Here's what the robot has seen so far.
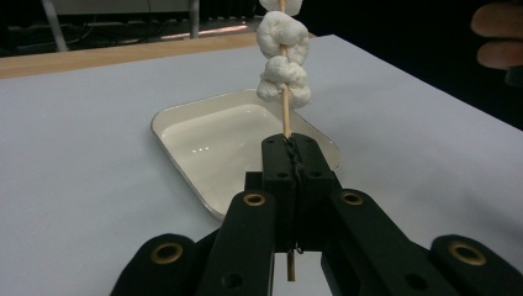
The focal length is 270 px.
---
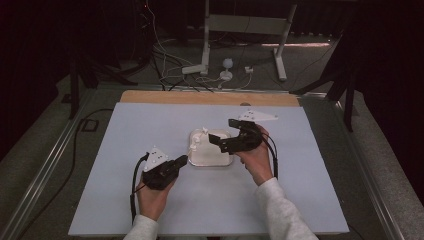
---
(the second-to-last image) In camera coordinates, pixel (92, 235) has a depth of 18.5 centimeters.
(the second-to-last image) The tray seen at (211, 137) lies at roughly 28.0 centimeters from the camera.
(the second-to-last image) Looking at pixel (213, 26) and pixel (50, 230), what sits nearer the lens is pixel (50, 230).
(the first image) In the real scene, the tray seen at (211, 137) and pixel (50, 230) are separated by 15.0 centimeters, point to point.
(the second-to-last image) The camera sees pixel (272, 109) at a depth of 32.7 centimeters.
